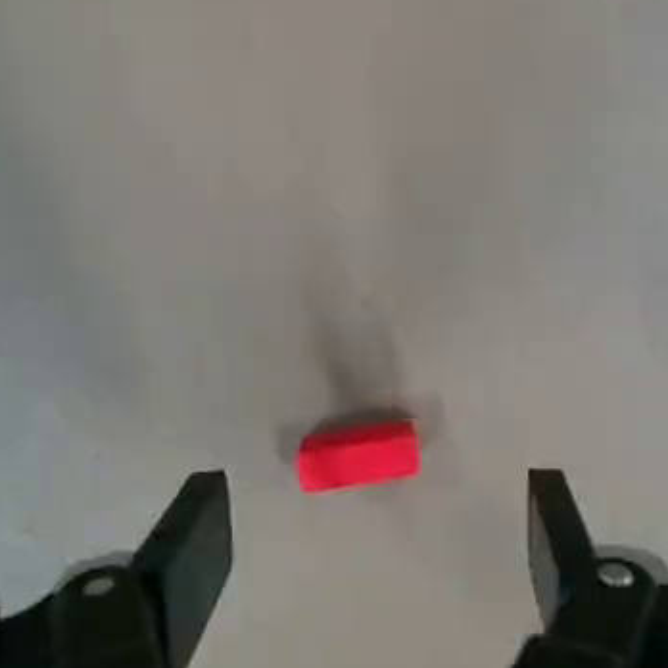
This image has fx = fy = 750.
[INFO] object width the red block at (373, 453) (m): 0.015
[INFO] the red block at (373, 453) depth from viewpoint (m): 0.193
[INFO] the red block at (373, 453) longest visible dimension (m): 0.032
